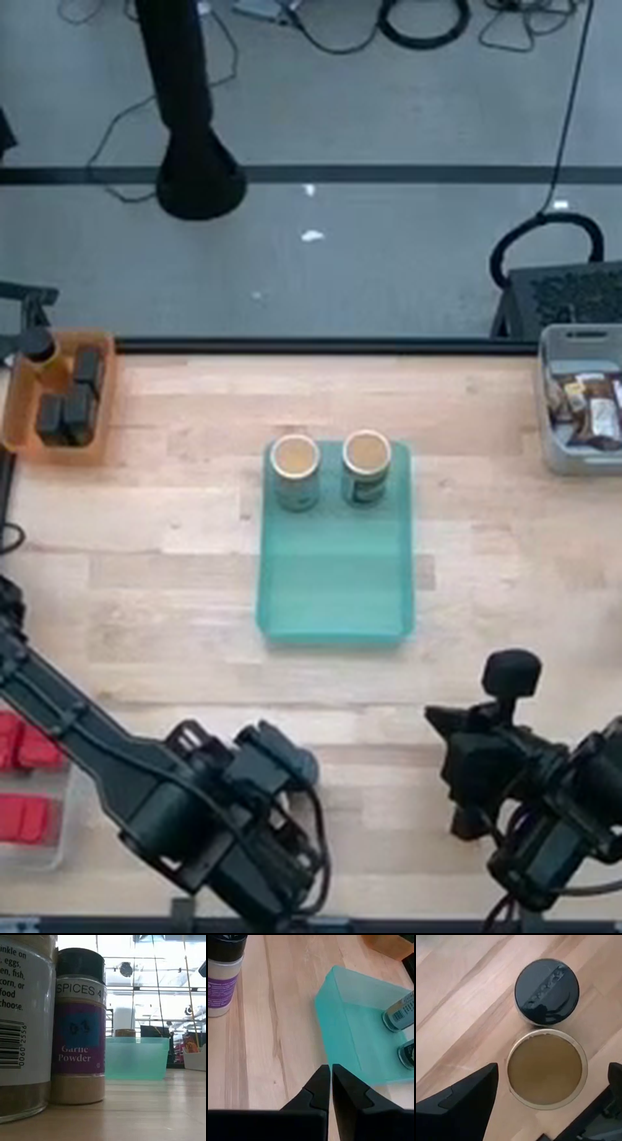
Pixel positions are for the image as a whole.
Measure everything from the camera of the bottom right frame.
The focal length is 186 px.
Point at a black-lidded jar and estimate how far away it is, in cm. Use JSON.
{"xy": [546, 991], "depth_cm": 12.5}
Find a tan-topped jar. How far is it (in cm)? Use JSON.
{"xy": [547, 1068], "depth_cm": 13.4}
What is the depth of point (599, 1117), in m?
0.25
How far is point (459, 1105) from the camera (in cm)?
6.3
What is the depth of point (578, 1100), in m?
0.25
